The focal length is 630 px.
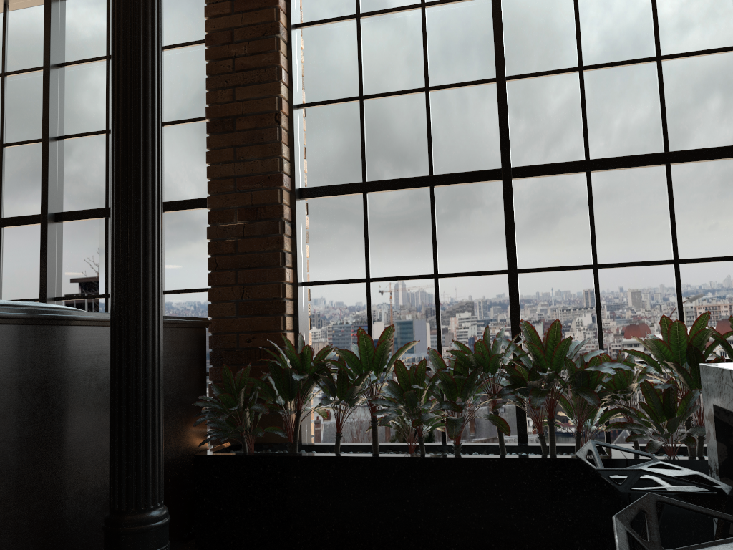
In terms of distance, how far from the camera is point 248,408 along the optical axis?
337cm

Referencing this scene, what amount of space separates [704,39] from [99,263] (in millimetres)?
3727

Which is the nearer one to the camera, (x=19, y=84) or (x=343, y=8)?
(x=343, y=8)

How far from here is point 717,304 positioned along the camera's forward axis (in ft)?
10.4

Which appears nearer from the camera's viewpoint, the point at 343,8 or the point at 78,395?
the point at 78,395

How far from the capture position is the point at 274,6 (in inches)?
146

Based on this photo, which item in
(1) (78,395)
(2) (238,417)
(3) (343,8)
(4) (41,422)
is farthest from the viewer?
(3) (343,8)

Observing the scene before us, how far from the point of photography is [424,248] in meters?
3.55

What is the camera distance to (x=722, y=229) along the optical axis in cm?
319

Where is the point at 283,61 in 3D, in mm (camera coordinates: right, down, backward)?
(-485, -1240, -3695)

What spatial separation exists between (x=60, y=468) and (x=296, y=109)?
7.66 feet

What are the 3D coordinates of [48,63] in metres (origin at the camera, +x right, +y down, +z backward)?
(-2.11, -1.40, -4.21)

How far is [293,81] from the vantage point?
377 cm

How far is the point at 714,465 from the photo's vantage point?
1.65m

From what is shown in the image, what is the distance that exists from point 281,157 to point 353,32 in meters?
0.89

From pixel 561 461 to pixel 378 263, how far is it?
4.78ft

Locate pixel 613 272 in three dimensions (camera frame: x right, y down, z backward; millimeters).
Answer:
(1280, -13, -3295)

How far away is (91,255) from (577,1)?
3.28m

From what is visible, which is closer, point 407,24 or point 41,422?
point 41,422

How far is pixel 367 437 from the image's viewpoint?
3538mm

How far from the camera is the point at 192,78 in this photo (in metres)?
4.02

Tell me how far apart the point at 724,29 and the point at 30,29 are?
4.33 metres

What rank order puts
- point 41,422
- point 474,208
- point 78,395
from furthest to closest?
1. point 474,208
2. point 78,395
3. point 41,422
